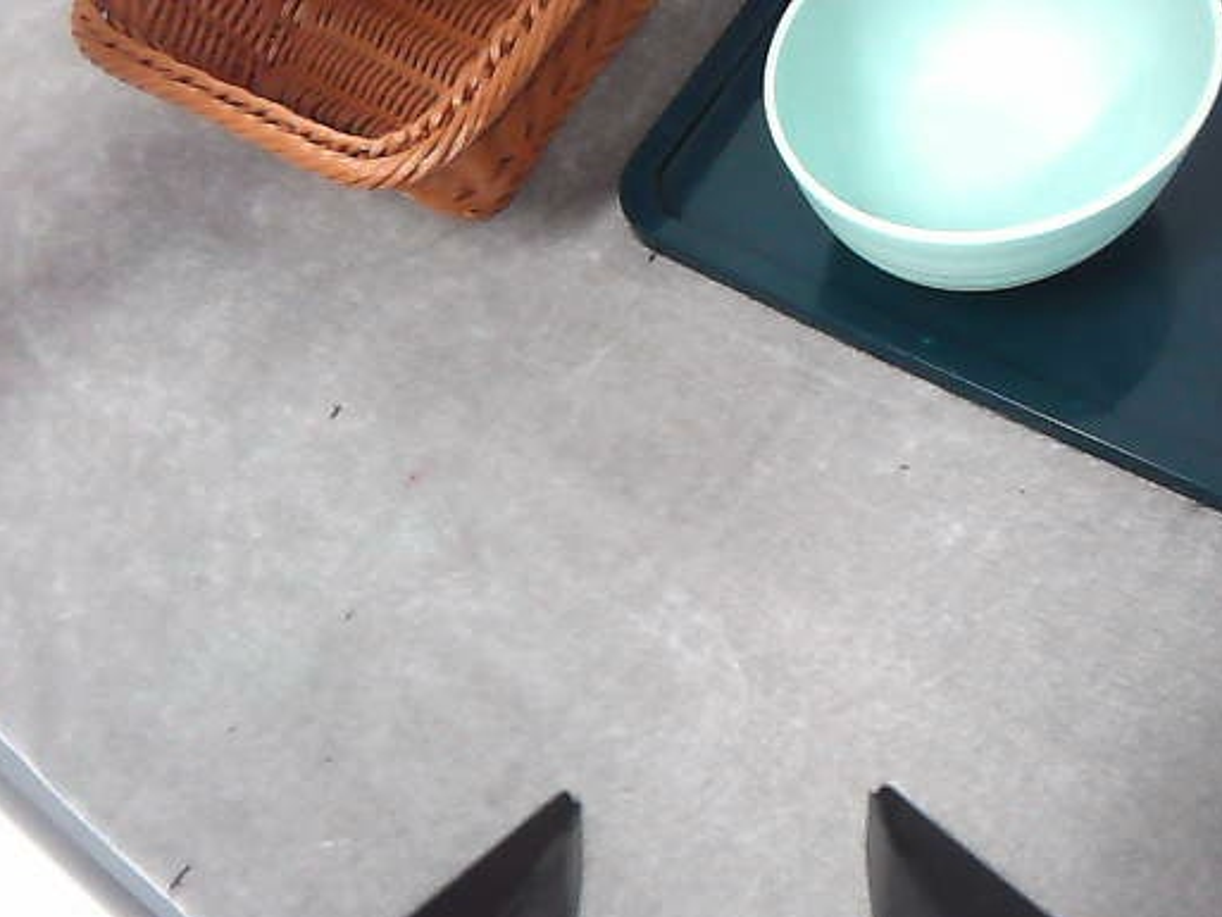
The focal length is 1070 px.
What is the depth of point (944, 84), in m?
0.341
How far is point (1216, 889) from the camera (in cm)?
25.9
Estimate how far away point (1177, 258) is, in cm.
31.7
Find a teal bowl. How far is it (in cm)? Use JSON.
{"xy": [977, 141], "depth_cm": 33.9}
